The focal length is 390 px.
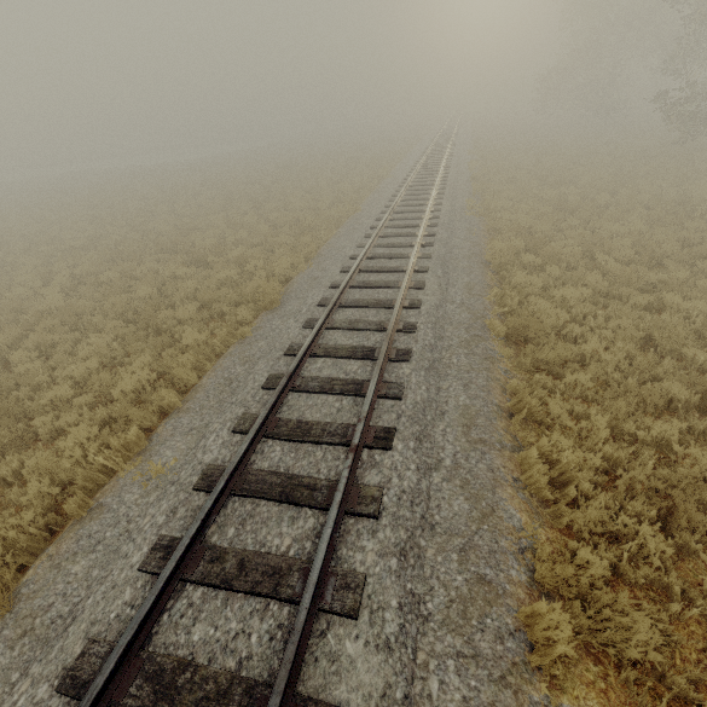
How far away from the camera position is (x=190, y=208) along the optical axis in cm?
2310

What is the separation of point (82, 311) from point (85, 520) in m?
8.42

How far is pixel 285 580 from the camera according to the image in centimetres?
397

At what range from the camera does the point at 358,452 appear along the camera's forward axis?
5309 mm

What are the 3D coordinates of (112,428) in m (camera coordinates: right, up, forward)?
(-4.46, -1.39, 7.12)

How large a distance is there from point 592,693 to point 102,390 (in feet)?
29.0

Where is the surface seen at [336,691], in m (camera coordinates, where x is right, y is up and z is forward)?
(-0.14, -2.85, 3.21)

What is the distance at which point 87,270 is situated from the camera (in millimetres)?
14305

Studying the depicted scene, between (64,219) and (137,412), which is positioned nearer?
(137,412)

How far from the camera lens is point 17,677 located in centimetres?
364

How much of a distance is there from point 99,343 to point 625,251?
14.2 meters

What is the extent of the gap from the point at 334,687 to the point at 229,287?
10995 millimetres

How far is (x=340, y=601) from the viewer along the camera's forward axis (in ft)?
12.3

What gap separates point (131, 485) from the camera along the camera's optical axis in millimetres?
5489

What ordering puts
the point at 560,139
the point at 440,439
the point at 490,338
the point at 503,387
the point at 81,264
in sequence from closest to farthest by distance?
the point at 440,439 → the point at 503,387 → the point at 490,338 → the point at 81,264 → the point at 560,139

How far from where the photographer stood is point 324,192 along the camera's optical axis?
22.6 m

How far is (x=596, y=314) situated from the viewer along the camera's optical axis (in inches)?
366

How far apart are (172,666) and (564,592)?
3.82 metres

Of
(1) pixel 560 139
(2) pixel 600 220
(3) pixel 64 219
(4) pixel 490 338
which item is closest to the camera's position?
(4) pixel 490 338

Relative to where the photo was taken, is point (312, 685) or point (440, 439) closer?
point (312, 685)

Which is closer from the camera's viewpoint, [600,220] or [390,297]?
[390,297]
